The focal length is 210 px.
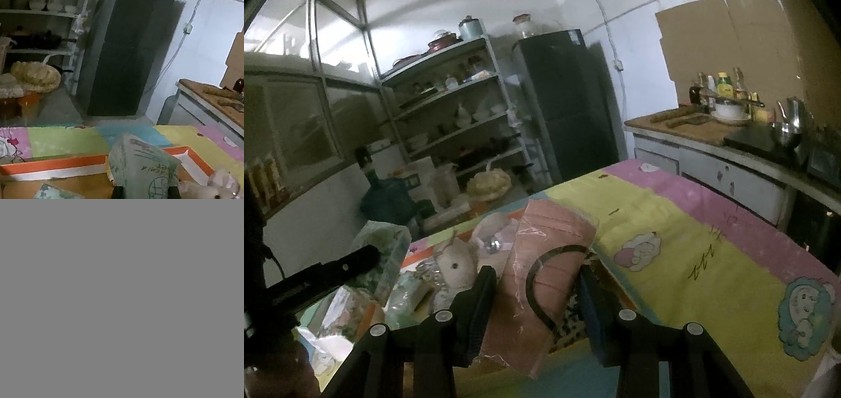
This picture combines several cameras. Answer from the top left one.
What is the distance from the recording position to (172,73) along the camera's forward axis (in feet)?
6.93

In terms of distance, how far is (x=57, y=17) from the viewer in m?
1.91

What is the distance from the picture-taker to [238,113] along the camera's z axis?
38.56 inches

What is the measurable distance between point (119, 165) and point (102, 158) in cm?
15.3

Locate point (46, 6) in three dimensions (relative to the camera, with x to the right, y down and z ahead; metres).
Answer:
(-0.661, -0.822, 1.615)

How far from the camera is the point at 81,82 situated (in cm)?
219.9

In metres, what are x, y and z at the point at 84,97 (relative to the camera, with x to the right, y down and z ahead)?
(-0.380, -0.028, 2.112)

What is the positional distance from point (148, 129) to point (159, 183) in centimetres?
33.5

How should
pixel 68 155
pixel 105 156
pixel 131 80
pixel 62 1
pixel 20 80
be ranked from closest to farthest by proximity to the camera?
1. pixel 105 156
2. pixel 68 155
3. pixel 20 80
4. pixel 62 1
5. pixel 131 80

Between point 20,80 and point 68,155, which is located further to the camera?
point 20,80

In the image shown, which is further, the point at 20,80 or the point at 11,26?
the point at 11,26

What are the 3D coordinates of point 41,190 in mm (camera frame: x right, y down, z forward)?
(-88, 91, 196)

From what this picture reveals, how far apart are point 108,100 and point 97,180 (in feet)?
6.10

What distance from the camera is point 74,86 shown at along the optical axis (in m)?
2.33

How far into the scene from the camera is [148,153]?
12.6 cm

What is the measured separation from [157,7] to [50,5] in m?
0.94

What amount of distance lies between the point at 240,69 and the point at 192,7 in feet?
2.80

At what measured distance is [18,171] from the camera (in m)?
0.21

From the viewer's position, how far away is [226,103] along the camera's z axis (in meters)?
1.03

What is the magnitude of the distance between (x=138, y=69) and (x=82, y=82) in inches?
23.10

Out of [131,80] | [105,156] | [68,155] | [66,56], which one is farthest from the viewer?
[131,80]

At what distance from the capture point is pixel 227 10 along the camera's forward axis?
1539mm
